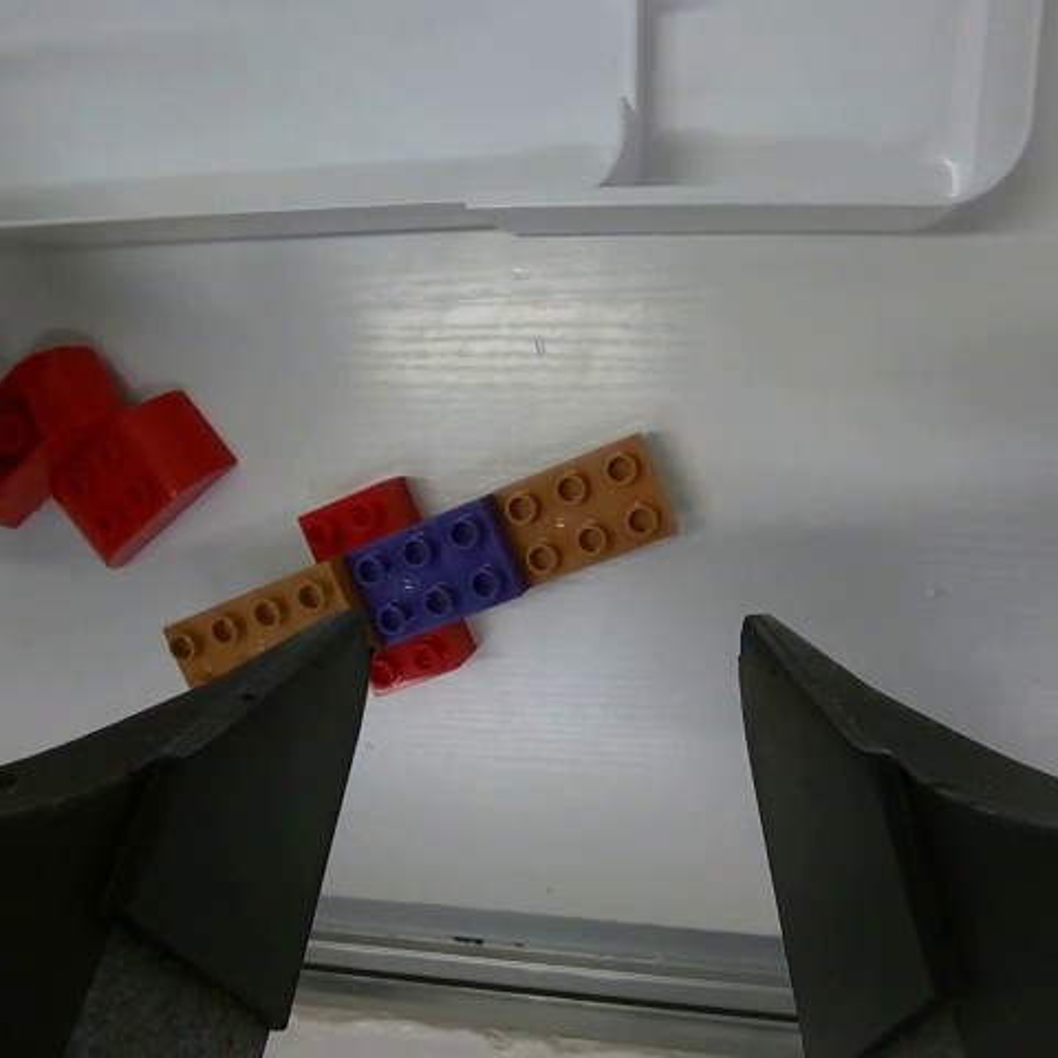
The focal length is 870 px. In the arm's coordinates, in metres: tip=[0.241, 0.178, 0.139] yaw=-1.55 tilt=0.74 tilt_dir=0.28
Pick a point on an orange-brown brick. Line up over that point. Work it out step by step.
Orange-brown brick: at (596, 508)
Spot straight below the gripper: (648, 534)
Error right in the image ≈ -0.016 m
Error up in the image ≈ 0.006 m
Image right, in the arm's axes = (cos(yaw), sin(yaw)) = (cos(-1.55), sin(-1.55)) = (0.021, -1.000)
Image up, in the arm's axes = (-sin(yaw), cos(yaw)) = (1.000, 0.021)
Move = error right × image right + error up × image up = -0.016 × (0.021, -1.000) + 0.006 × (1.000, 0.021) = (0.006, 0.016) m
Target = tip + move = (0.241, 0.178) + (0.006, 0.016) = (0.247, 0.194) m
Distance to move = √(0.006² + 0.016²) = 0.017 m
Lined up before the move (within 0.02 m)? 0.017 < 0.02, so yes
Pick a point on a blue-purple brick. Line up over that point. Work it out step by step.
Blue-purple brick: at (448, 567)
Spot straight below the gripper: (648, 534)
Error right in the image ≈ -0.058 m
Error up in the image ≈ -0.011 m
Image right, in the arm's axes = (cos(yaw), sin(yaw)) = (cos(-1.55), sin(-1.55)) = (0.021, -1.000)
Image up, in the arm's axes = (-sin(yaw), cos(yaw)) = (1.000, 0.021)
Move = error right × image right + error up × image up = -0.058 × (0.021, -1.000) + (-0.011) × (1.000, 0.021) = (-0.012, 0.058) m
Target = tip + move = (0.241, 0.178) + (-0.012, 0.058) = (0.229, 0.236) m
Distance to move = √((-0.012)² + 0.058²) = 0.059 m
Lined up before the move (within 0.02 m)? 0.059 ≥ 0.02, so no
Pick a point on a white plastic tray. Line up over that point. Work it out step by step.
White plastic tray: at (18, 120)
Spot straight below the gripper: (648, 534)
Error right in the image ≈ -0.213 m
Error up in the image ≈ 0.129 m
Image right, in the arm's axes = (cos(yaw), sin(yaw)) = (cos(-1.55), sin(-1.55)) = (0.021, -1.000)
Image up, in the arm's axes = (-sin(yaw), cos(yaw)) = (1.000, 0.021)
Move = error right × image right + error up × image up = -0.213 × (0.021, -1.000) + 0.129 × (1.000, 0.021) = (0.125, 0.216) m
Target = tip + move = (0.241, 0.178) + (0.125, 0.216) = (0.366, 0.394) m
Distance to move = √(0.125² + 0.216²) = 0.250 m
Lined up before the move (within 0.02 m)? 0.250 ≥ 0.02, so no
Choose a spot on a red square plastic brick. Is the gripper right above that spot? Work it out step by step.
Red square plastic brick: at (159, 452)
Spot straight below the gripper: (648, 534)
Error right in the image ≈ -0.161 m
Error up in the image ≈ 0.020 m
Image right, in the arm's axes = (cos(yaw), sin(yaw)) = (cos(-1.55), sin(-1.55)) = (0.021, -1.000)
Image up, in the arm's axes = (-sin(yaw), cos(yaw)) = (1.000, 0.021)
Move = error right × image right + error up × image up = -0.161 × (0.021, -1.000) + 0.020 × (1.000, 0.021) = (0.017, 0.161) m
Target = tip + move = (0.241, 0.178) + (0.017, 0.161) = (0.258, 0.339) m
Distance to move = √(0.017² + 0.161²) = 0.162 m
Lined up (within 0.02 m)? 0.162 ≥ 0.02, so no
